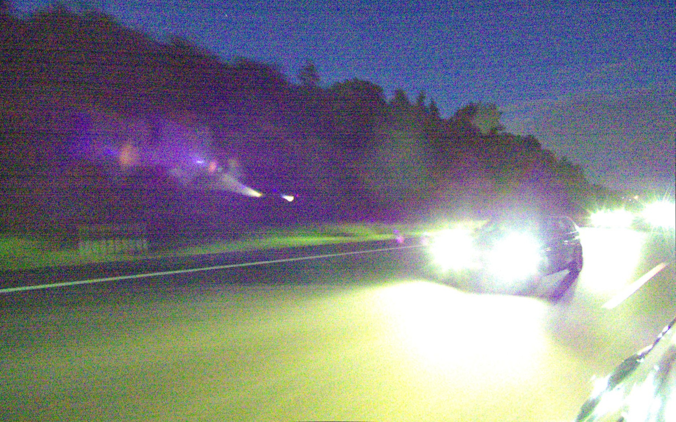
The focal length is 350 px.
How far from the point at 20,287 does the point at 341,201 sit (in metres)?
17.5

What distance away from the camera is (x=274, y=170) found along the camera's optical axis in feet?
70.7

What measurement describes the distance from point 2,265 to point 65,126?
423 inches

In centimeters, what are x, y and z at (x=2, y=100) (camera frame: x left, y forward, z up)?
(1448, 1529, 450)

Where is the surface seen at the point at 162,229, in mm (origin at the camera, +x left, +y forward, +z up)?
(7207, 14751, -915)

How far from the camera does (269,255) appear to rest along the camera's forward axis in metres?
11.2

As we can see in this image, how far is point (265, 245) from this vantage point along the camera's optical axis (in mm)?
13343

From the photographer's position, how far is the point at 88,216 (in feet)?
43.1

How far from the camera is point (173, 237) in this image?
13242 millimetres

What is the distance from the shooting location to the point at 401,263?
9.69 m

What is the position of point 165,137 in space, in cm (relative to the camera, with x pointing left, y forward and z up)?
(892, 1852, 355)

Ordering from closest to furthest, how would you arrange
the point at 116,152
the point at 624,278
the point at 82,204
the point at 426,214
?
the point at 624,278, the point at 82,204, the point at 116,152, the point at 426,214

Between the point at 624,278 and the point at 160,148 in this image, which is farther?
the point at 160,148

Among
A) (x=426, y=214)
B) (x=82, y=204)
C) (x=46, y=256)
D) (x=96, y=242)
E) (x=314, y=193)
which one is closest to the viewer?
(x=46, y=256)

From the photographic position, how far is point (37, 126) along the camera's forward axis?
15.8 metres

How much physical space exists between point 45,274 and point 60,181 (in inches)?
306

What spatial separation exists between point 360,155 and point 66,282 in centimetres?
2426

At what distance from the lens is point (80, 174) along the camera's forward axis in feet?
46.8

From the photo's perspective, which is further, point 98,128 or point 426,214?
point 426,214

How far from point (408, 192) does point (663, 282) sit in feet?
70.0

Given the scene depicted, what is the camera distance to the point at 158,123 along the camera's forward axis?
18863 mm

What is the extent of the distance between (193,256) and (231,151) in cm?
994
